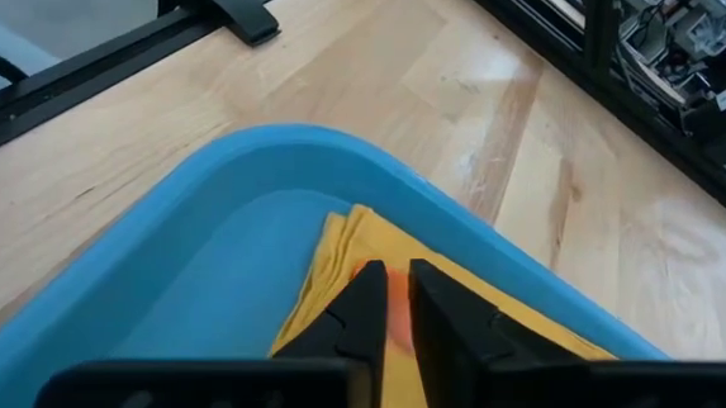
Could you check which is nearer to the camera, pixel column 643, row 18 or pixel column 513, row 58?

pixel column 513, row 58

Could you check which is nearer to the camera, pixel column 90, row 350 or pixel column 62, row 115?

pixel column 90, row 350

Could you check which is nearer to the camera, pixel column 8, row 0 or pixel column 126, row 269?

pixel column 126, row 269

Distance from camera to pixel column 617, row 100: does it exceed 60 cm? (yes/no)

no

